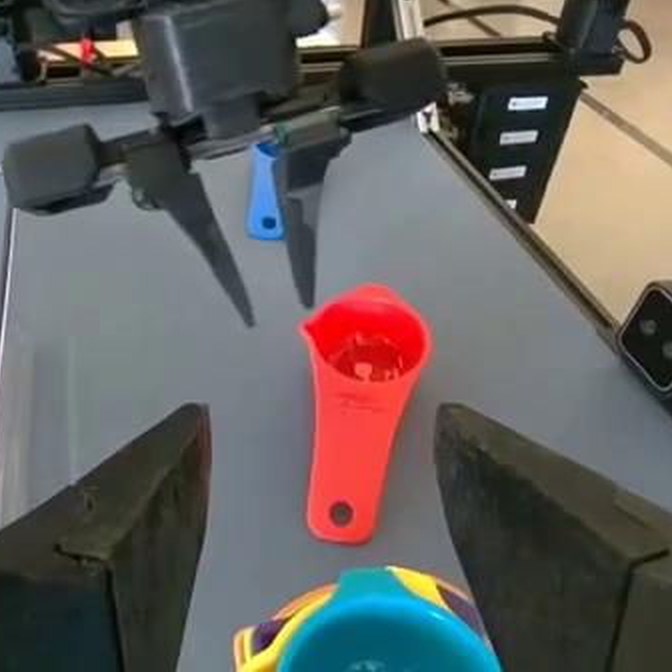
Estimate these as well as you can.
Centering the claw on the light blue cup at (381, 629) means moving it twenty-two millimetres to the right and eighty-nine millimetres down.
